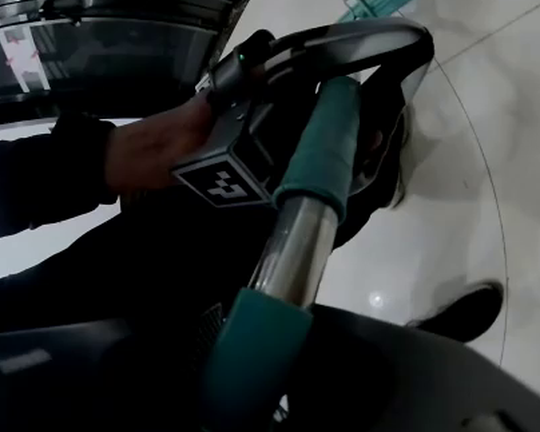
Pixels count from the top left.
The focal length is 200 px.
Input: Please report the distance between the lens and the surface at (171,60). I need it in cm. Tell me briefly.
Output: From the lens, the surface at (171,60) is about 116.7cm away.
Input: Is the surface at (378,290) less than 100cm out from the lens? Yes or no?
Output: Yes.
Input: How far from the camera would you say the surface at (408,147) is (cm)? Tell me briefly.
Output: Relative to the camera, the surface at (408,147) sits at a depth of 44.0cm.
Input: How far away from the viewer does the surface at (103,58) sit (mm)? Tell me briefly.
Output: The surface at (103,58) is at a depth of 893mm.
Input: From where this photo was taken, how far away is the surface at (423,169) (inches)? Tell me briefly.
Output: The depth of the surface at (423,169) is 16.7in.
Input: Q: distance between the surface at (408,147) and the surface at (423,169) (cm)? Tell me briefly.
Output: The straight-line distance between the surface at (408,147) and the surface at (423,169) is 6.3cm.
